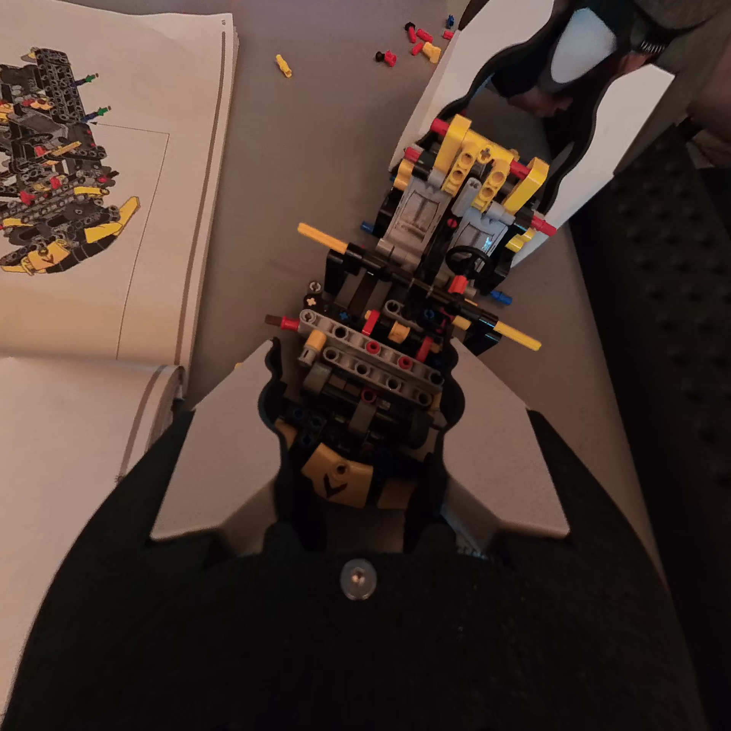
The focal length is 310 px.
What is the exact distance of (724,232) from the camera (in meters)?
0.212

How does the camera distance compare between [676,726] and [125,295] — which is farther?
[125,295]

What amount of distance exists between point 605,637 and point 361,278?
151 mm

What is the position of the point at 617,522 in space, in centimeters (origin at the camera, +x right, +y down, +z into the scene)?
(5.1, 3.2, 6.2)

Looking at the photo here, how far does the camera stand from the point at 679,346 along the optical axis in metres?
0.179

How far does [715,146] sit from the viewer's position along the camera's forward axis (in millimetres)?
283

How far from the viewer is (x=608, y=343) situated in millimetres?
194

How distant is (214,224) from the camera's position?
0.573 feet

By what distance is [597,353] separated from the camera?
0.640 feet

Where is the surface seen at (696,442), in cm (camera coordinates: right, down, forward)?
(17.3, 4.0, 16.0)

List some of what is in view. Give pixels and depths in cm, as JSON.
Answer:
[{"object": "smooth beige tabletop", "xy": [324, 166], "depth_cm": 20.4}, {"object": "lego car", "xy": [415, 284], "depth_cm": 13.7}]

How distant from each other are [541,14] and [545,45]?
39 mm

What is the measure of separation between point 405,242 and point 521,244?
0.203ft

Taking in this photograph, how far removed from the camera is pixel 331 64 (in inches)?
9.45

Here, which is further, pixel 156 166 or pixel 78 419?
pixel 156 166

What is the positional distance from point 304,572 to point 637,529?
0.641 feet

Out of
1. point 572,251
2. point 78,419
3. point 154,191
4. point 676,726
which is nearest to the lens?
point 676,726

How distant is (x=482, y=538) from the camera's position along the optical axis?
0.216ft
